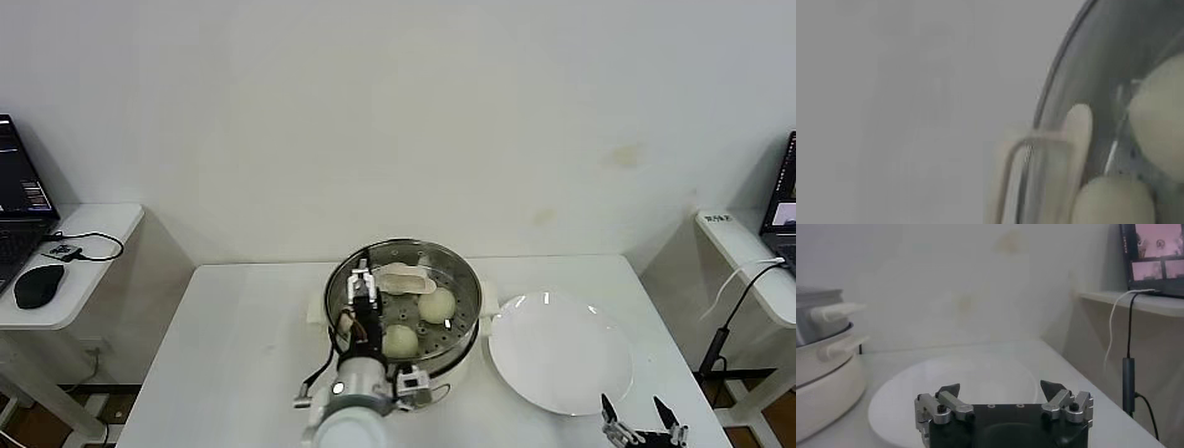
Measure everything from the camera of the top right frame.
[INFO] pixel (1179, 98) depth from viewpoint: 25.1 centimetres
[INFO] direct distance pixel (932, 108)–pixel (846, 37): 12.9 centimetres
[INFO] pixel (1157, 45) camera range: 31.9 centimetres
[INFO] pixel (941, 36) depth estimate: 51.6 centimetres
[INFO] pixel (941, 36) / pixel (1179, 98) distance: 31.9 centimetres
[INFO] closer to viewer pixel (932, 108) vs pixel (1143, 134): Pixel (1143, 134)
